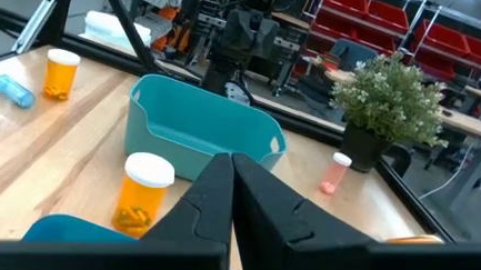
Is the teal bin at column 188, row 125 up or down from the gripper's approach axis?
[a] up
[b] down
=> b
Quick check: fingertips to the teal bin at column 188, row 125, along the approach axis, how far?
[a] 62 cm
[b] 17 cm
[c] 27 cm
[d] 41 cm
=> d
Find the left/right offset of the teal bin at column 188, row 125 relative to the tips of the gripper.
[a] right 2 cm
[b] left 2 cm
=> b
